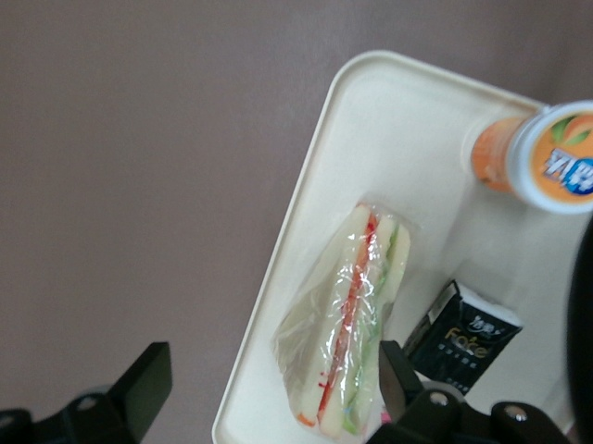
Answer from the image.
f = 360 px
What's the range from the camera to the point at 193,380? It's roughly 33.8 centimetres from the lens.
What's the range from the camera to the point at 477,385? It's roughly 29.3 centimetres from the lens.
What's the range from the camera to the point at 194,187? It's roughly 29.5 centimetres from the lens.
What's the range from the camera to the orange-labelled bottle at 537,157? It's roughly 17.4 centimetres from the lens.
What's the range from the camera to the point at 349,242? It's roughly 24.6 centimetres from the lens.
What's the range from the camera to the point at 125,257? It's roughly 32.0 centimetres from the lens.
